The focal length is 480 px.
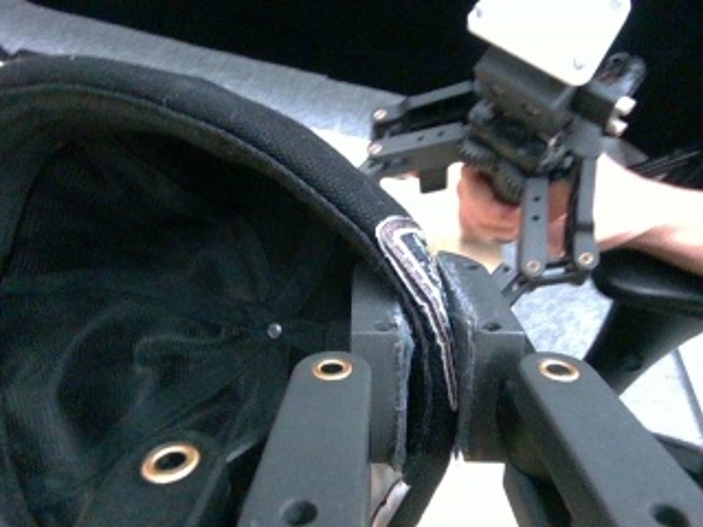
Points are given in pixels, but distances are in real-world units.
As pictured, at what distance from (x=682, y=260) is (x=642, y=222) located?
0.196 feet

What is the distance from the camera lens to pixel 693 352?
117.3 centimetres

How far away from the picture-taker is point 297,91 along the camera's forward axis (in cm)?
115.3

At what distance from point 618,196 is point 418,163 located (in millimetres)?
128

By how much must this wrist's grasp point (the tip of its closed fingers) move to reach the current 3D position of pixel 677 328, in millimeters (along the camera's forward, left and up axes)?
(277, -262, -48)

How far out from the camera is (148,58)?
1129 millimetres

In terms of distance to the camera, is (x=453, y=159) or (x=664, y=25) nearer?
(x=453, y=159)

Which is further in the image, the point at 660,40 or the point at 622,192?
the point at 660,40

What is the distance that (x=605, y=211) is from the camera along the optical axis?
0.884ft

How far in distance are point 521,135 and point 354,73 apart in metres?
0.989

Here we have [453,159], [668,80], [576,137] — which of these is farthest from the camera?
[668,80]

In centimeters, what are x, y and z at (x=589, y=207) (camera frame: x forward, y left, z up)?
(20.2, -10.3, 2.4)

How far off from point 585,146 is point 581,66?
43mm

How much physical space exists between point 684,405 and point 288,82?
1.227 metres

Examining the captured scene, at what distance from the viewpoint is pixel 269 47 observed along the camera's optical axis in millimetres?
1112

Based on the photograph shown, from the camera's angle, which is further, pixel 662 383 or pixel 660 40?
pixel 662 383

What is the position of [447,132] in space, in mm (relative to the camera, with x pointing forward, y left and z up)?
(234, -47, 65)

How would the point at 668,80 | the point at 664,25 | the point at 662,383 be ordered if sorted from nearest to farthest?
1. the point at 664,25
2. the point at 668,80
3. the point at 662,383

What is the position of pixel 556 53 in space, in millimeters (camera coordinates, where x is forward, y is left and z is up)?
(184, -81, 83)

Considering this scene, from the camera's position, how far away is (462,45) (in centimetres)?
102.8

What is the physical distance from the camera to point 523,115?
21.3 cm

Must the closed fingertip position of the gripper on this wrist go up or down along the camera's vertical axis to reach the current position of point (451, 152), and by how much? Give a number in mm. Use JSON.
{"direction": "up", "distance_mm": 63}

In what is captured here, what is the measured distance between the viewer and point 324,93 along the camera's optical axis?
1.146 m

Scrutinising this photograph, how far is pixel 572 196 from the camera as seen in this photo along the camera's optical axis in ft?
0.693

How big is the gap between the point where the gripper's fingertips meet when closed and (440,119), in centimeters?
15.6

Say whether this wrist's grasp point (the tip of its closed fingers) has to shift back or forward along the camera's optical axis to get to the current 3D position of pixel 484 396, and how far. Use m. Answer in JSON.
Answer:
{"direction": "back", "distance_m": 0.035}

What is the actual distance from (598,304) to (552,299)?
135mm
